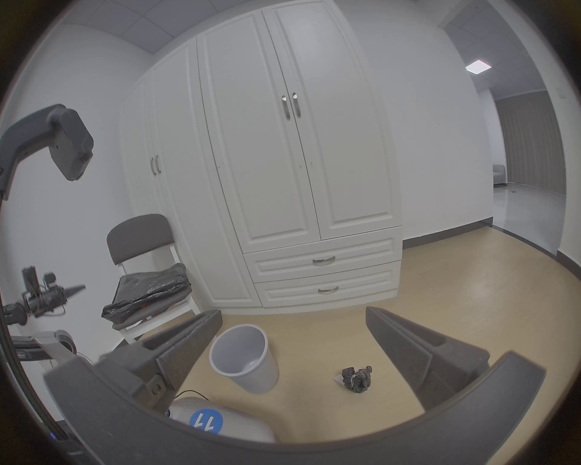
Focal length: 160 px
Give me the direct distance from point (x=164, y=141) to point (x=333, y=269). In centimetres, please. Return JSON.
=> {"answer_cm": 114.5}
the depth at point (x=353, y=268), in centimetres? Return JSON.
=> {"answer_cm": 74.0}
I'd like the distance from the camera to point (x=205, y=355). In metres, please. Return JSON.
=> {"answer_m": 0.656}
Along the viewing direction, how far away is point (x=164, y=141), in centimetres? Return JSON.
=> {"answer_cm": 63.0}
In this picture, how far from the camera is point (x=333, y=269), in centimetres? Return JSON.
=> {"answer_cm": 75.2}
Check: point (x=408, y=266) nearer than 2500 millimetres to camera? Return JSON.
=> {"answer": true}
